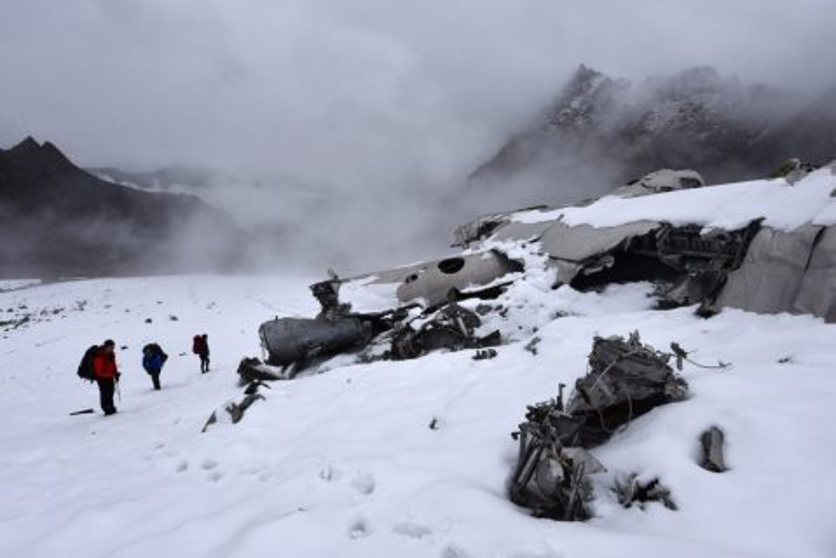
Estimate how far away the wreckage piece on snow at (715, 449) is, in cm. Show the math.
Opposite edges: (711, 425), (716, 472)
Actual span: about 36.3 cm
Span in the image = sqrt((716 - 711)^2 + (472 - 425)^2) = 47 px
Focal length: about 530 px
Depth = focal length * actual span / span in the image = 530 * 36.3 / 47 = 409.3 cm
